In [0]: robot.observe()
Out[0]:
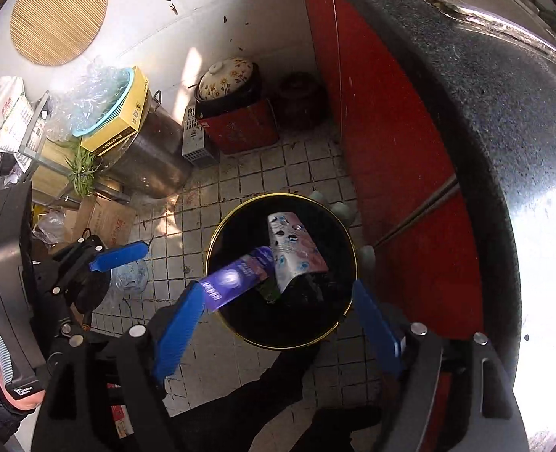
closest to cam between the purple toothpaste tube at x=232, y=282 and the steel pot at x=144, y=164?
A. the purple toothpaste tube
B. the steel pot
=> A
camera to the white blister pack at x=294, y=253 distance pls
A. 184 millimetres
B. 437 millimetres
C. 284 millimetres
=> C
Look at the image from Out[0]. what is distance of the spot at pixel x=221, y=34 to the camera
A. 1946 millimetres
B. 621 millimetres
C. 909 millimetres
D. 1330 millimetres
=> B
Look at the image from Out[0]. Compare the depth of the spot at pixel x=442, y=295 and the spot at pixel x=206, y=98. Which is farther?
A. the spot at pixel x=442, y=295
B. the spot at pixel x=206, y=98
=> B
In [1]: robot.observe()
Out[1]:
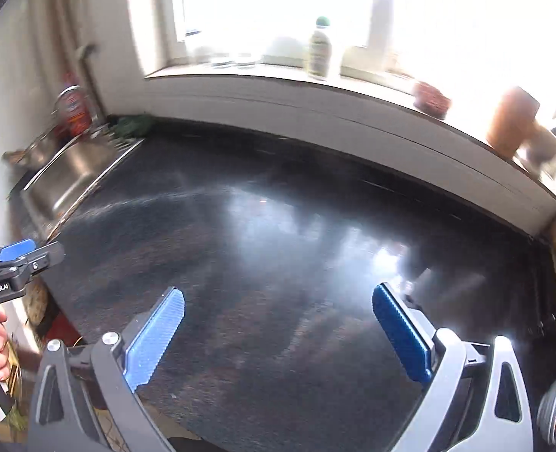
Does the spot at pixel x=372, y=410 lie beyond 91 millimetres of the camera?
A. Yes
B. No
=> A
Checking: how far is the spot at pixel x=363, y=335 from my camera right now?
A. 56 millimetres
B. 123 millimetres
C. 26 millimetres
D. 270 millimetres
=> D
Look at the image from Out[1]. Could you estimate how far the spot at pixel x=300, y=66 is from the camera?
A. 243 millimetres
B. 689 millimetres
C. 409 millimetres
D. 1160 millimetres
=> C
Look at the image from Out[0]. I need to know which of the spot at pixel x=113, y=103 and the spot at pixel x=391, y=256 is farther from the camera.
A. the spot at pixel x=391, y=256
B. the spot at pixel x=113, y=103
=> B
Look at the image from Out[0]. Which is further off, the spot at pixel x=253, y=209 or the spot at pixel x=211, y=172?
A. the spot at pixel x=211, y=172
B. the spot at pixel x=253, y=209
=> A
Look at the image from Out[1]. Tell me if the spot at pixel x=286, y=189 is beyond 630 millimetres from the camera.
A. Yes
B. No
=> B
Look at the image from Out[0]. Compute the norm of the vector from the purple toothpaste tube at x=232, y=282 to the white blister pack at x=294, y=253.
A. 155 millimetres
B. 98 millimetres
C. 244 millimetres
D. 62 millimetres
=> B
